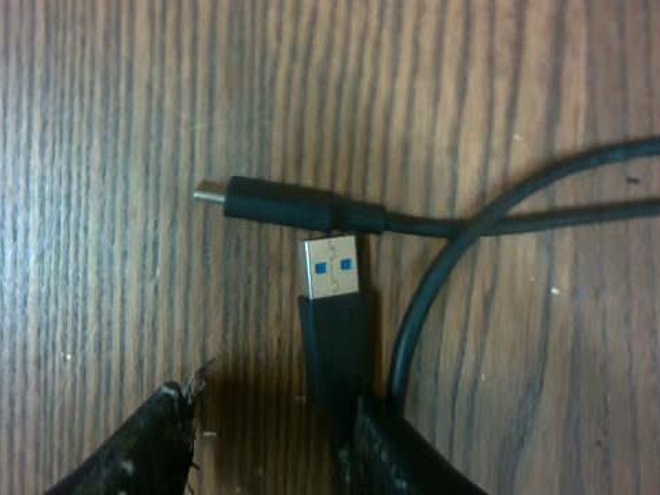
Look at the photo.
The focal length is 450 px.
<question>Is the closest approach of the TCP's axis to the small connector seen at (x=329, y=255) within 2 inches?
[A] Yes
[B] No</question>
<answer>[A]</answer>
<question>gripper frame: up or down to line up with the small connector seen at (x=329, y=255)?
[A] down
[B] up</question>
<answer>[B]</answer>
